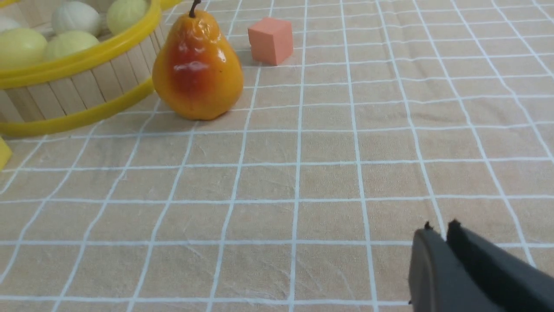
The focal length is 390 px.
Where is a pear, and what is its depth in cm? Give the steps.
Pixel: (197, 69)
Edges: (168, 34), (229, 110)
Apparent size = √((229 - 168)² + (110 - 34)²) = 97 px
Actual size ≈ 8.0 cm
Distance = focal length · actual size / apparent size = 390 · 8.0 / 97 = 32.2 cm
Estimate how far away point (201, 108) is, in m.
0.342
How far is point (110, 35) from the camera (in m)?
0.470
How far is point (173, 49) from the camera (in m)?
0.324
